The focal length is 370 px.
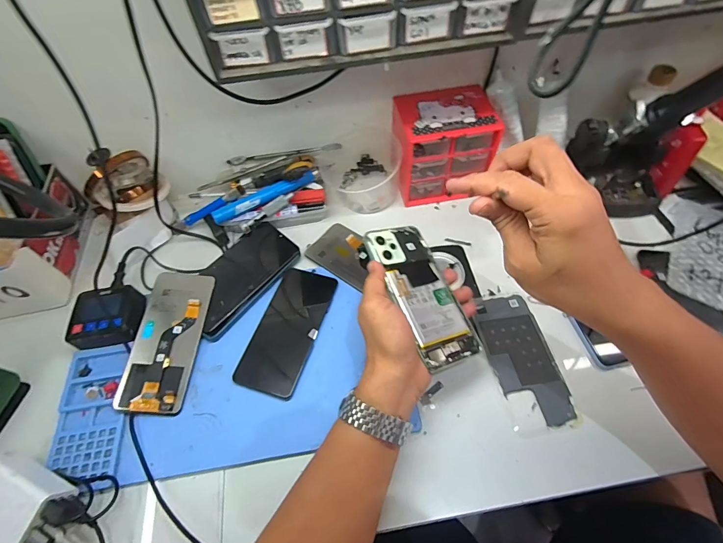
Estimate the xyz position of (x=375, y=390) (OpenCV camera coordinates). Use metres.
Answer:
(0.012, 0.101, 0.313)

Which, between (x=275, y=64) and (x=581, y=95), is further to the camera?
(x=581, y=95)

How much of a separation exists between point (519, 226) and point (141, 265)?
1.584 feet

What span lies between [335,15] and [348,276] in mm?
280

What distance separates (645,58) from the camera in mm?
529

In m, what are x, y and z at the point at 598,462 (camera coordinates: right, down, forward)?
(0.231, 0.186, 0.359)

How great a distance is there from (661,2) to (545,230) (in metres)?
0.30

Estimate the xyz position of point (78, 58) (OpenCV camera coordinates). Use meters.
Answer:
(-0.321, -0.242, 0.417)

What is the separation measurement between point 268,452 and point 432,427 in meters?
0.17

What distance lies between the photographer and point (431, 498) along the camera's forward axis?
13.72 inches

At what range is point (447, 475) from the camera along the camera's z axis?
0.36 metres

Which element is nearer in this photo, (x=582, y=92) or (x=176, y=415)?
(x=176, y=415)

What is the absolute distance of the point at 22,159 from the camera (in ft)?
1.49

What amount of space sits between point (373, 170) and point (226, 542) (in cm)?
49.4

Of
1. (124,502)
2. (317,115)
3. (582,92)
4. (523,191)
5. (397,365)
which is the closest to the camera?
(523,191)

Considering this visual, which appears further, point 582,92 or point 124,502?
point 582,92

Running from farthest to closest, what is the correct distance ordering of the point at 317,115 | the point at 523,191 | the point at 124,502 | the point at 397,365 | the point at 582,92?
1. the point at 582,92
2. the point at 317,115
3. the point at 124,502
4. the point at 397,365
5. the point at 523,191

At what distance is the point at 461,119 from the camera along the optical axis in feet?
1.56

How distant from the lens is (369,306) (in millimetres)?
332

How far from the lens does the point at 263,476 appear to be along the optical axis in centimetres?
37.5

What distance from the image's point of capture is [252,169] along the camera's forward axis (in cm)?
54.6

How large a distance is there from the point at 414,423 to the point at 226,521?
20.1cm

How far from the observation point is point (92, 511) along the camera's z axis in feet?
1.12
